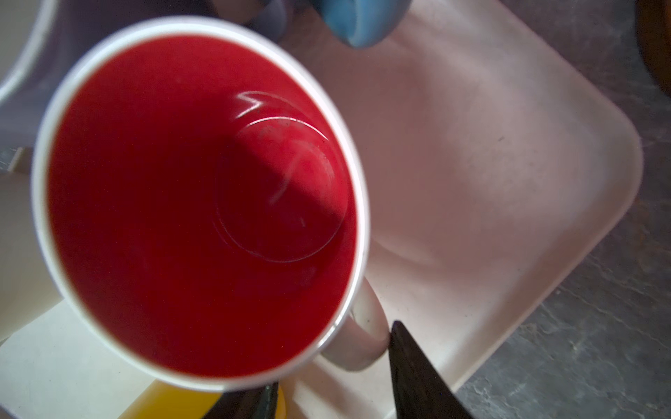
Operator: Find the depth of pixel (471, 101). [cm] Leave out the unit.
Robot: 12.4
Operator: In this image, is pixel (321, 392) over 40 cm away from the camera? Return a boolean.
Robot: false
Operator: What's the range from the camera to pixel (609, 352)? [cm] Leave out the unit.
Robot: 13.8
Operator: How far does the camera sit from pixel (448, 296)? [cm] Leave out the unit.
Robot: 13.8
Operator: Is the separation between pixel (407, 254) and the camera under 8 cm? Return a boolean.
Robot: false
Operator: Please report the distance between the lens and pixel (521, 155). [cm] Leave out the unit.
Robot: 12.5
